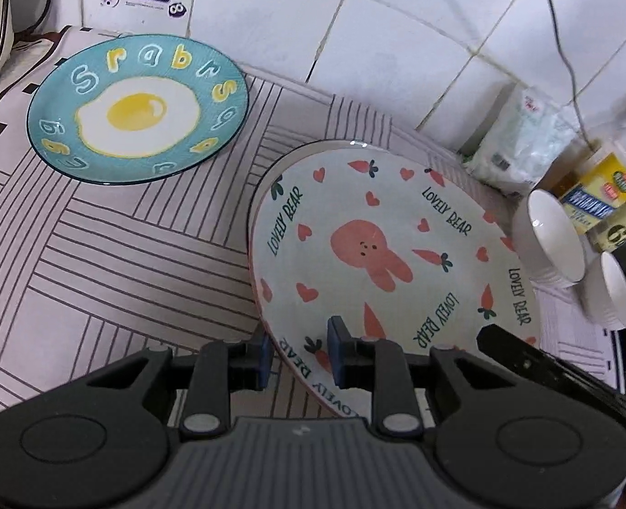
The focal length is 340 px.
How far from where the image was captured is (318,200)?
0.645 ft

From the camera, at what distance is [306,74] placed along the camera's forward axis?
0.354m

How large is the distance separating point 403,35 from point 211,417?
1.217 feet

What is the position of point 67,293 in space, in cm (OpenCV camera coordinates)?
(-15.9, 2.6, 17.8)

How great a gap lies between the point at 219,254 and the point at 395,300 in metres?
0.122

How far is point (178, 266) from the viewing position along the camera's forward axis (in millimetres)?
216

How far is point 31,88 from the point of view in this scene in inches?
8.84

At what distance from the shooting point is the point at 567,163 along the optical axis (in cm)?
38.4

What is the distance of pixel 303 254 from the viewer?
0.587 ft

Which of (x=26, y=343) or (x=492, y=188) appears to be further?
(x=492, y=188)

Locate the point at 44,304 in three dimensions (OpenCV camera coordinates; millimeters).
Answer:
(-174, 33, 168)

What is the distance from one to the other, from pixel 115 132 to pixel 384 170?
219 mm

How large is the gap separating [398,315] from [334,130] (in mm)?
219

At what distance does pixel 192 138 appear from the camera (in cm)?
26.0

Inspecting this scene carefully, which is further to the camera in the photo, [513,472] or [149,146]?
[149,146]

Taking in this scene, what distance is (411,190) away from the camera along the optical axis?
0.225m

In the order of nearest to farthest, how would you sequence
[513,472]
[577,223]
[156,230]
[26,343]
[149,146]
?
1. [513,472]
2. [26,343]
3. [156,230]
4. [149,146]
5. [577,223]

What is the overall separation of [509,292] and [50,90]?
404 millimetres

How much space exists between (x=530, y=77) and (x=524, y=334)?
0.307 m

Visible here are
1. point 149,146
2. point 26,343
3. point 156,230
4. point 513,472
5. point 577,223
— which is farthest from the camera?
point 577,223

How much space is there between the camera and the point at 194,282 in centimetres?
21.5

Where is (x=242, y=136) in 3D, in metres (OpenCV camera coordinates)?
(-0.062, -0.106, 0.286)

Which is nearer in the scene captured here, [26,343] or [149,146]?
[26,343]
